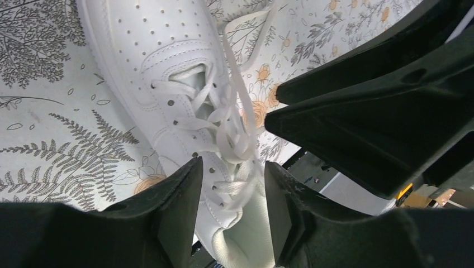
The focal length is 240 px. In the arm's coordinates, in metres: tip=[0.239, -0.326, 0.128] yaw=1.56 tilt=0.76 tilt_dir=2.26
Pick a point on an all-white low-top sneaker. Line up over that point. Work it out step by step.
All-white low-top sneaker: at (155, 44)
Where the gripper would land: (217, 154)
Gap right in the image ≈ -0.023 m
Gap up in the image ≈ 0.070 m
Image right, in the arm's axes = (cos(yaw), sin(yaw)) = (cos(1.56), sin(1.56)) = (0.011, 1.000)
Image up, in the arm's axes = (-sin(yaw), cos(yaw)) = (-1.000, 0.011)
Move = gap right × image right + gap up × image up = -0.023 × (0.011, 1.000) + 0.070 × (-1.000, 0.011) = (-0.070, -0.022) m
Target = tip + move = (0.239, -0.326) + (-0.070, -0.022) = (0.169, -0.348) m
Length of the move = √((-0.070)² + (-0.022)²) = 0.073 m
Lined up before moving (within 0.02 m)? 0.073 ≥ 0.02, so no
